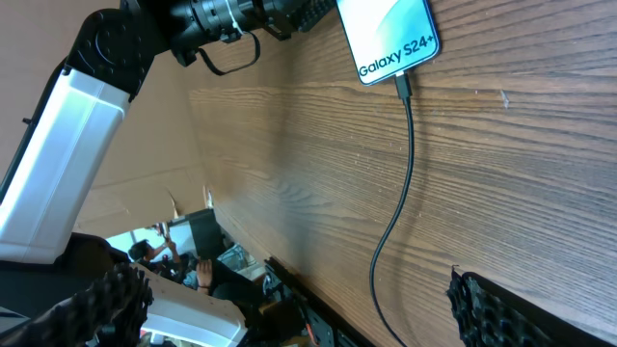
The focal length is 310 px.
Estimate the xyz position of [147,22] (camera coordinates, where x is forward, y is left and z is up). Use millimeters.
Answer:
(273, 139, 132)

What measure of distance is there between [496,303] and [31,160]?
13.44 inches

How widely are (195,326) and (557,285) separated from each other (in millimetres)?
402

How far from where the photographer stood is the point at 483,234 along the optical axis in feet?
0.87

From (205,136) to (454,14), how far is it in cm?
75.0

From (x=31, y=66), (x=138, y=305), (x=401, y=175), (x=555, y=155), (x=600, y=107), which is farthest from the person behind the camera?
(x=31, y=66)

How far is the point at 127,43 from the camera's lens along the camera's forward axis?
26.9 centimetres

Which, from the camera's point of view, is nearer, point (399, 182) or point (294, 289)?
point (399, 182)

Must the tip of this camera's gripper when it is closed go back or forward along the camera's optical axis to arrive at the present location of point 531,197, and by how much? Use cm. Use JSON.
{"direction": "forward", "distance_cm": 13.0}

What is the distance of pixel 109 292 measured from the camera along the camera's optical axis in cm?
7.6

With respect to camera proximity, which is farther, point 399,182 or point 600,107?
point 399,182

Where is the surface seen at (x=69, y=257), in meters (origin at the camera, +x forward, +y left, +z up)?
(0.311, 0.237, -0.086)

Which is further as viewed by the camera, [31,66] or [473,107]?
[31,66]

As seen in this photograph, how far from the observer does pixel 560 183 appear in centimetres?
20.8

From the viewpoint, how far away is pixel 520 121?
21.8cm

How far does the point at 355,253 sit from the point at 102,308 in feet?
1.25

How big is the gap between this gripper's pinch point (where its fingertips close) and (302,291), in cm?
51.7

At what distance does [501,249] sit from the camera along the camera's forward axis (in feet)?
0.83

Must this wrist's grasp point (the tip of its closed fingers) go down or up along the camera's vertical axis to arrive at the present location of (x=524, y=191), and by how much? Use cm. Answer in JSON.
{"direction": "up", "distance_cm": 2.1}

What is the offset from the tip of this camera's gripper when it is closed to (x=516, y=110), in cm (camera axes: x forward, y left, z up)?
(12.4, -14.9, 7.8)

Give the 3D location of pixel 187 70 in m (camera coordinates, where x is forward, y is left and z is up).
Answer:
(0.853, 0.323, 0.277)

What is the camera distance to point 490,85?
22.8 cm

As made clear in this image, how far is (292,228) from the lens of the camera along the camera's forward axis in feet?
1.86

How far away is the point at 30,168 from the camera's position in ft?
0.87

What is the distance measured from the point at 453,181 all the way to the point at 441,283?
113 millimetres

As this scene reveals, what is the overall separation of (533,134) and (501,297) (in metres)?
0.18

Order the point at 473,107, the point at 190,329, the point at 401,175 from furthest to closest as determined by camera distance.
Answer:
the point at 190,329 → the point at 401,175 → the point at 473,107
